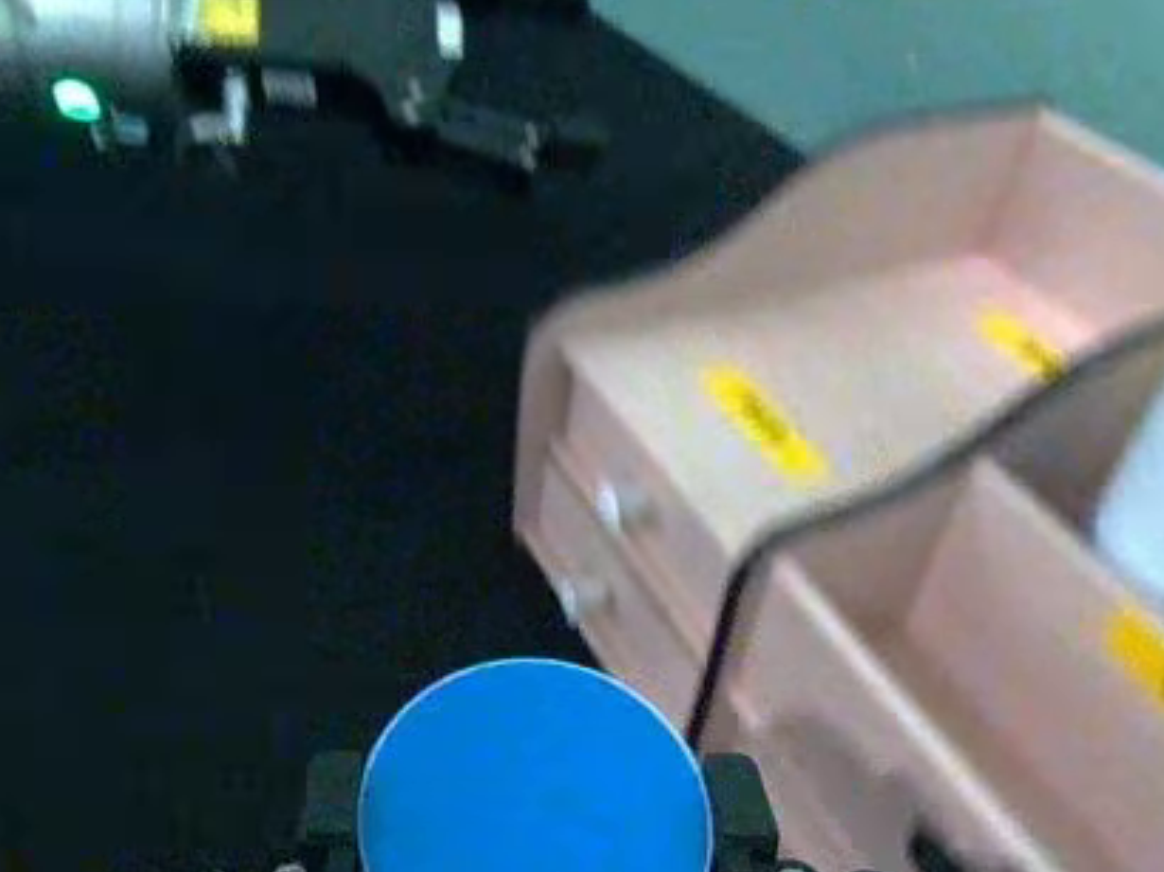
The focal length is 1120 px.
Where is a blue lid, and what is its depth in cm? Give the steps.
Pixel: (535, 836)
Edges: (361, 827), (711, 827)
Size in the image = 711 - 361 = 350 px
Physical size ≈ 4.7 cm
Depth = focal length · physical size / size in the image = 1120 · 4.7 / 350 = 15.0 cm
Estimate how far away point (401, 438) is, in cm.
43.8
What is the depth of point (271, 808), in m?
0.31
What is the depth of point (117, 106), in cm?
39.0
